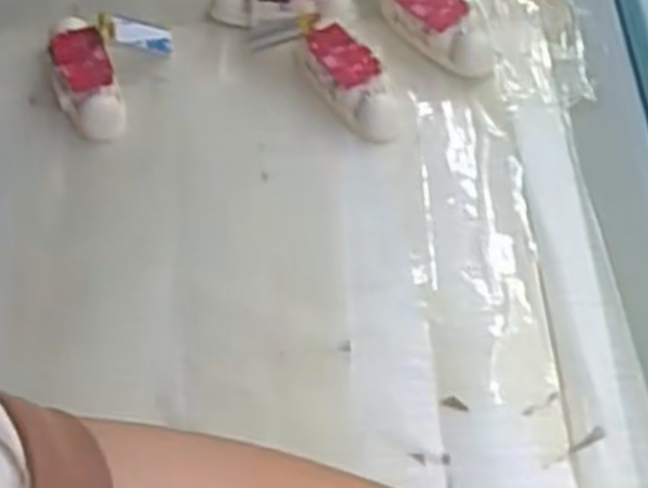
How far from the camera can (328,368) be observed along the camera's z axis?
403 mm

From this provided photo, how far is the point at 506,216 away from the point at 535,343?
0.059 meters

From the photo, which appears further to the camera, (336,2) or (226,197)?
(336,2)

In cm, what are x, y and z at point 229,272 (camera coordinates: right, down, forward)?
(-3.6, 1.1, 41.7)

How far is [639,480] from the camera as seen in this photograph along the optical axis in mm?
369

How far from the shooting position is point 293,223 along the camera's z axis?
43.5 cm

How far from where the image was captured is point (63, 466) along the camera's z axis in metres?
0.201

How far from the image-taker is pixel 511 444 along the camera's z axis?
0.380 m

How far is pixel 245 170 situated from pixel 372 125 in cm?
5.8

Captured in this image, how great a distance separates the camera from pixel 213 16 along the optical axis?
0.513 m

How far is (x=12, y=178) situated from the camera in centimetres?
45.8

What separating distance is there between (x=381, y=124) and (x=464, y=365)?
123 millimetres

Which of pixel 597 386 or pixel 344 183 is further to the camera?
pixel 344 183

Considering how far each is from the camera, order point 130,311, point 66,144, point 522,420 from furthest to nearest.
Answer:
1. point 66,144
2. point 130,311
3. point 522,420

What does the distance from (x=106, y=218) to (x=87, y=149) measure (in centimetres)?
4.1

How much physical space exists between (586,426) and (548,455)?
0.017m

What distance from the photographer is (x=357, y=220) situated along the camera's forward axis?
0.437m

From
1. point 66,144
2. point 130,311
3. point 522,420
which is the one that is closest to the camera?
point 522,420

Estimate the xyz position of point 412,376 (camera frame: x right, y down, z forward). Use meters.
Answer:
(0.032, 0.048, 0.396)

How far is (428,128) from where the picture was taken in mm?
484

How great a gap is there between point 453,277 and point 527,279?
28mm

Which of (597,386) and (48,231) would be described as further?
(48,231)

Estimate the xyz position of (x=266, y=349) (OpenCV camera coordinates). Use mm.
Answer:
(-21, 39, 409)
